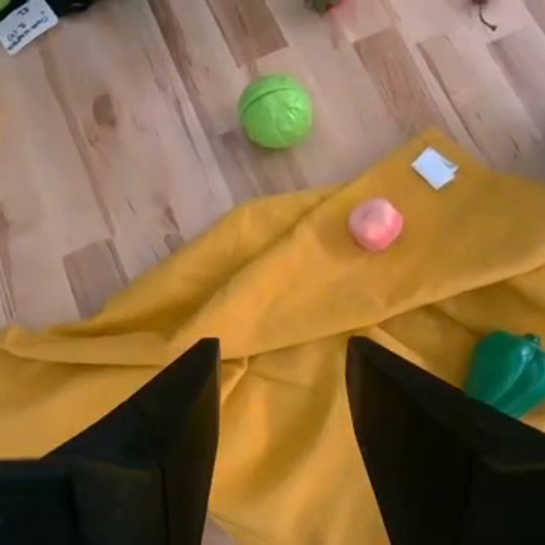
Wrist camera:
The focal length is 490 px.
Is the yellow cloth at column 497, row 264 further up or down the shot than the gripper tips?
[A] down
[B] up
[B] up
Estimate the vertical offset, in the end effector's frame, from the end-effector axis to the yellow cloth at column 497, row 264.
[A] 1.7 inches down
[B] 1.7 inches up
[A] 1.7 inches down
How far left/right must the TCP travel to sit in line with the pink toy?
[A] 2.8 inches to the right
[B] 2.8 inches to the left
[A] 2.8 inches to the right
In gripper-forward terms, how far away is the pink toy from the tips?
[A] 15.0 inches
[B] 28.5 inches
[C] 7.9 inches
[C] 7.9 inches
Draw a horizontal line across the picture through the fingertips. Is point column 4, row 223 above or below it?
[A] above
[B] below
[A] above
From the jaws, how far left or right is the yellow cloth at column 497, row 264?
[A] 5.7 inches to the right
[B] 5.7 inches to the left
[A] 5.7 inches to the right
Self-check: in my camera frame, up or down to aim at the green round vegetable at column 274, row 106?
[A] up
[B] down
[A] up
